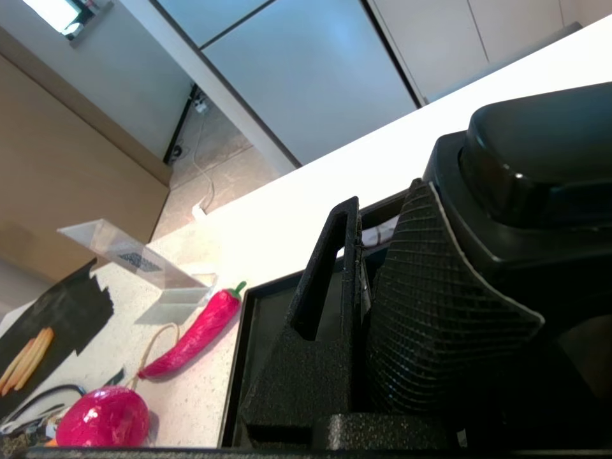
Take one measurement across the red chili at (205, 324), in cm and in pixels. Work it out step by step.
Physical size: about 15.5 cm
Edge pixels: (154, 377), (244, 285)
Apparent size = sqrt((244 - 154)^2 + (377 - 285)^2) = 129 px
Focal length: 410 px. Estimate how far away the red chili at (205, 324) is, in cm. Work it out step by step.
Depth = focal length * physical size / apparent size = 410 * 15.5 / 129 = 49.3 cm
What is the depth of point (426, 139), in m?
0.52
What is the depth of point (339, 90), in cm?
173.8
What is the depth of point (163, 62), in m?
3.83
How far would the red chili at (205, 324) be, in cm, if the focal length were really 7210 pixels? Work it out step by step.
Depth = focal length * physical size / apparent size = 7210 * 15.5 / 129 = 866.3 cm
